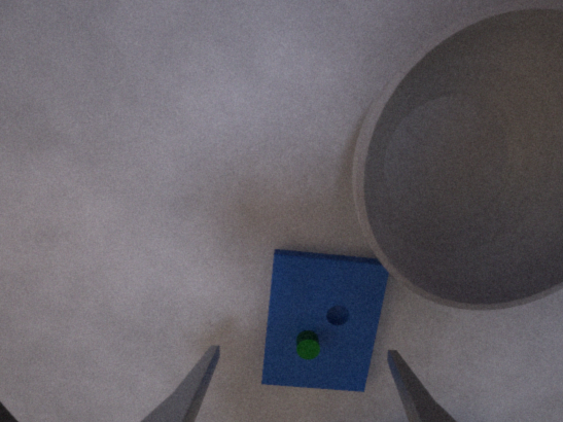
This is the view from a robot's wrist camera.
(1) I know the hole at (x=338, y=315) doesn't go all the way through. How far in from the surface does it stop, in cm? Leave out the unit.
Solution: 0.7
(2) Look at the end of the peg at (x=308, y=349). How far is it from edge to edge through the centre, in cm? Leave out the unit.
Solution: 1.3
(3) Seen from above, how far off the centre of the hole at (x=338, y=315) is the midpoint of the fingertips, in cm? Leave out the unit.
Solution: 2.5
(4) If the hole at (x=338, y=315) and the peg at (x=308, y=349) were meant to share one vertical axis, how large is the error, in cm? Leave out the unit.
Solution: 2.4
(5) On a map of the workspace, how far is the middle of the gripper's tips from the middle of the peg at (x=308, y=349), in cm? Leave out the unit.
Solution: 2.8
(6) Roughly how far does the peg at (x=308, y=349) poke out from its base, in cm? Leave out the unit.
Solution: 0.9
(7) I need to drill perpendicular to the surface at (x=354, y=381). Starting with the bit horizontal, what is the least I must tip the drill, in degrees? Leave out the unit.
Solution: 90
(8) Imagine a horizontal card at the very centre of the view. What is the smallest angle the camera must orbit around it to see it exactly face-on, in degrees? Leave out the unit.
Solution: 13
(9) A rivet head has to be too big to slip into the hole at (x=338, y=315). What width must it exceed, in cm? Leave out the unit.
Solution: 1.3
